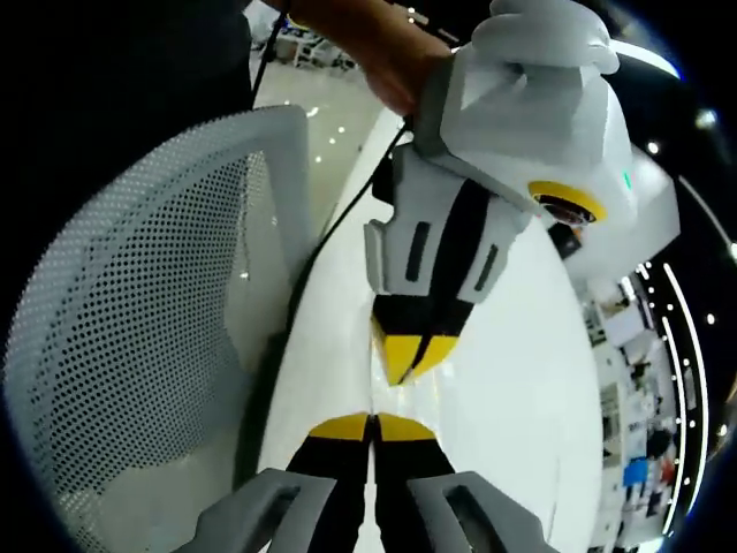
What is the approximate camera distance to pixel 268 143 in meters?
0.150

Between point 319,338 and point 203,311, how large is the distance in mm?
113

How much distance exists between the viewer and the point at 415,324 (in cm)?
11.8

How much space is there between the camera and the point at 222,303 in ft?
0.537

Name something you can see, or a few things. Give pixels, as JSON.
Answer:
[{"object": "black cable", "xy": [334, 225]}]

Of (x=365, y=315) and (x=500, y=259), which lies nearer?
(x=500, y=259)

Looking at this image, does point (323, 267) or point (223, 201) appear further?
point (323, 267)

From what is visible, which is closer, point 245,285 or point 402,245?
point 402,245

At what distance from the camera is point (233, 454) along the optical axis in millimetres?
144

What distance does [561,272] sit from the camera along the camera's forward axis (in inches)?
37.19

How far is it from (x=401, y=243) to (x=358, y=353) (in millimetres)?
166

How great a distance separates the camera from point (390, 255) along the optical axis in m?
0.098

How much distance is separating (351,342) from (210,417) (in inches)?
6.06

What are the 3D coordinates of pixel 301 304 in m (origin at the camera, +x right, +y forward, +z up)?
(-0.068, 0.235, -0.011)

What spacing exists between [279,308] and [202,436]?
141 mm

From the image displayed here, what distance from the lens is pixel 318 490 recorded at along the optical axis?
0.151ft

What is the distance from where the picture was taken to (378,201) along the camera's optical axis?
0.385 m

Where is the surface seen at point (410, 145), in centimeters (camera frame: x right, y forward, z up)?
(1.5, 7.7, 5.4)
